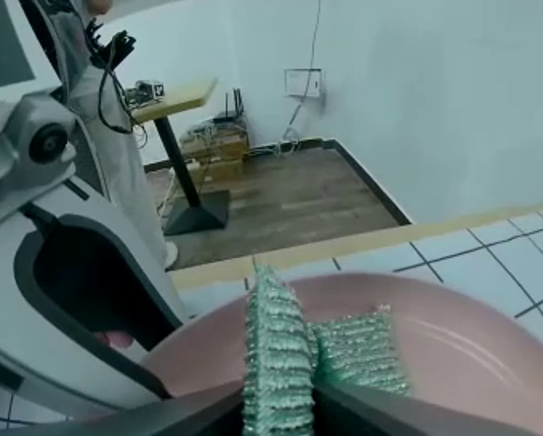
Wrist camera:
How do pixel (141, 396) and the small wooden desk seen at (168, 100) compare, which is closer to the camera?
Pixel (141, 396)
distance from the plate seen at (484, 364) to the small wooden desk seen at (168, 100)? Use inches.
49.3 inches
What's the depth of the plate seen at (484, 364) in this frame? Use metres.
0.083 metres
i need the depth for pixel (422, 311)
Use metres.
0.109 metres
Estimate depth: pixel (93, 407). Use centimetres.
5.6 centimetres
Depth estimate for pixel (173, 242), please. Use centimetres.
136.3 centimetres
